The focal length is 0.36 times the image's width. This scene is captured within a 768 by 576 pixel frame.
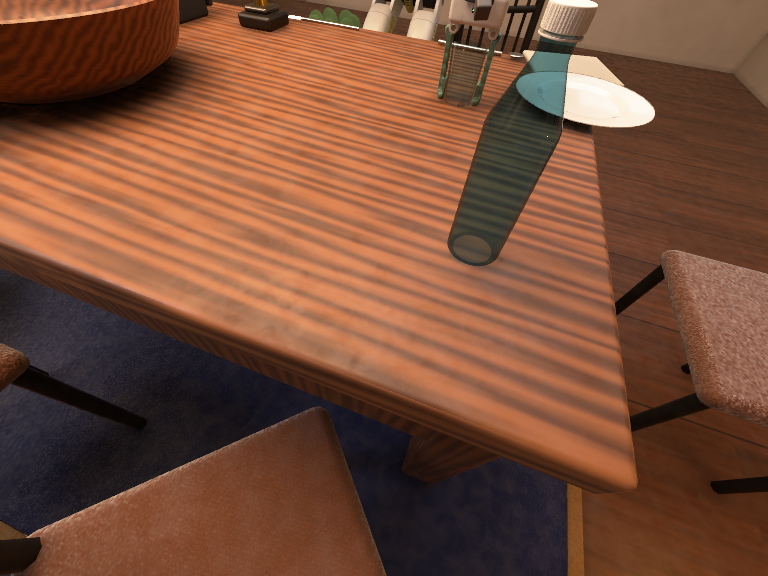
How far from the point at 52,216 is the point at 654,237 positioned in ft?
7.340

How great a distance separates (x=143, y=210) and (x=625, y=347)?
1.541m

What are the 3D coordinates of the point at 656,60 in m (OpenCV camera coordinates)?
(3.175, -2.650, 3.504)

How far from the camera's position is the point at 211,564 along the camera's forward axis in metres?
0.405

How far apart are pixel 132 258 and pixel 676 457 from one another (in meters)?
1.489

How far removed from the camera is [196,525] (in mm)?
428

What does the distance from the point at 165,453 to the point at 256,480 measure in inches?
24.96

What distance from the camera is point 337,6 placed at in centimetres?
417.1

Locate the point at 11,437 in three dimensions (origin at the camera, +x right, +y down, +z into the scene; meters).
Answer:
(-1.091, 0.438, 0.881)

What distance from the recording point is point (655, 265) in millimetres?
1477

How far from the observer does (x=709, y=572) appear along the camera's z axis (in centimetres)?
79.7

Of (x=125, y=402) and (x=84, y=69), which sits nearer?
(x=84, y=69)

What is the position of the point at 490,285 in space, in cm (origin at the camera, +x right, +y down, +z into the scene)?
(12.8, -0.3, 36.1)

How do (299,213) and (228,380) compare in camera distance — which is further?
(228,380)

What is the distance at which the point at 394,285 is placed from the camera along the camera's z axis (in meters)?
0.353

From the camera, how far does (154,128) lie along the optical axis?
1.747 ft

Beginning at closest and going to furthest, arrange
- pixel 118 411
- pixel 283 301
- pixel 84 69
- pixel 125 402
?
1. pixel 283 301
2. pixel 84 69
3. pixel 118 411
4. pixel 125 402

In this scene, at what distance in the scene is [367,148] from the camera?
53.2cm

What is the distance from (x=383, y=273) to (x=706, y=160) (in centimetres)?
303.7

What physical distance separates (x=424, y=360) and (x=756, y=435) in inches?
58.15

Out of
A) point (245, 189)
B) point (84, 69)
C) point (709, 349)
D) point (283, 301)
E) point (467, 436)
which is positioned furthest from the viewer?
point (709, 349)

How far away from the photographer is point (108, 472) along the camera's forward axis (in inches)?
33.22

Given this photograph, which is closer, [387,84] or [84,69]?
[84,69]
